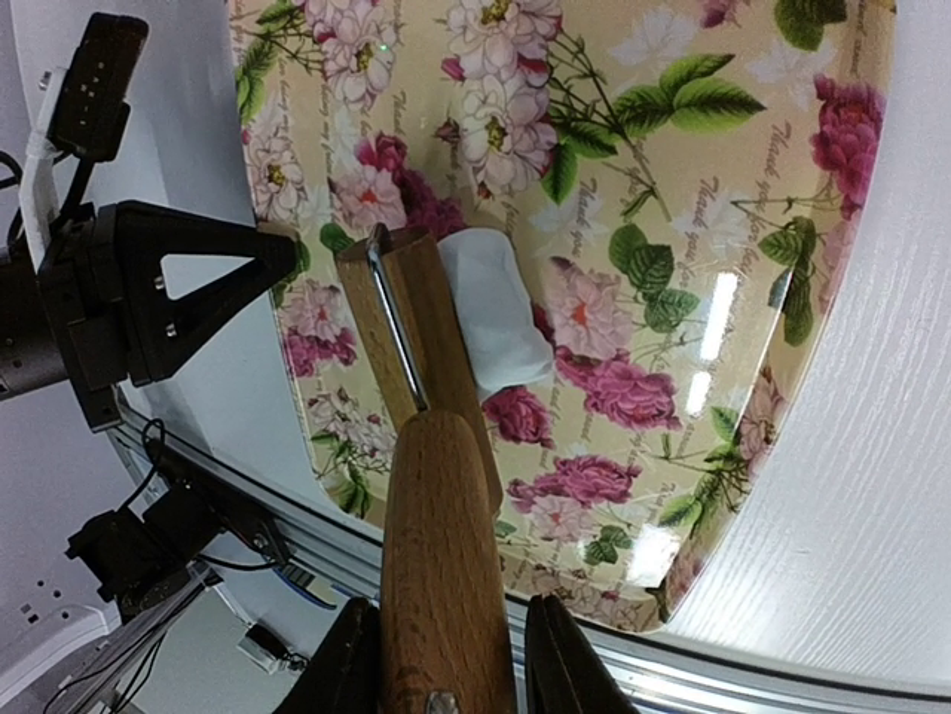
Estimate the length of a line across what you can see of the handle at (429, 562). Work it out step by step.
Physical span ≈ 2.2 cm
Endpoints: (383, 564), (498, 561)
Span in pixels = √((498 − 383)² + (564 − 561)²) = 115 px
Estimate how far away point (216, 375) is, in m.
0.300
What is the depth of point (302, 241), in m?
0.194
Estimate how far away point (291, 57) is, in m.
0.149
